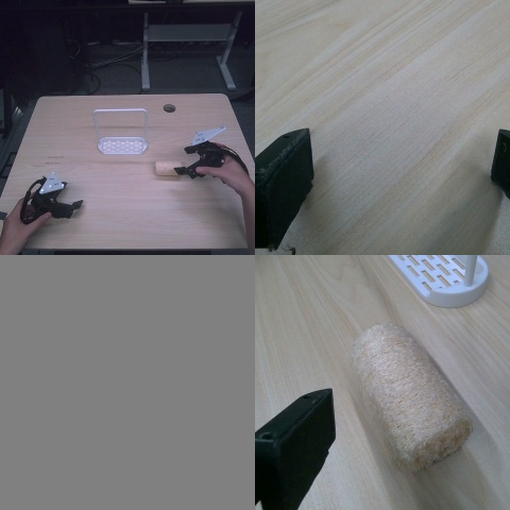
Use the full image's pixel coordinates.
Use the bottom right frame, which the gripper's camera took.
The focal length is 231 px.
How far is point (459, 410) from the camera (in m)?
0.116
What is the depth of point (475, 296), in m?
0.206
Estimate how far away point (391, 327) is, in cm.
14.3
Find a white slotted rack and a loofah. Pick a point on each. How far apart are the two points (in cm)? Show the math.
White slotted rack: at (439, 279), depth: about 22.6 cm
Loofah: at (411, 401), depth: about 11.4 cm
Offset across the image: about 11.4 cm
Depth offset = 22.6 - 11.4 = 11.2 cm
Distance = sqrt(offset across the image^2 + depth offset^2) = sqrt(11.4^2 + 11.2^2) = 16.0 cm
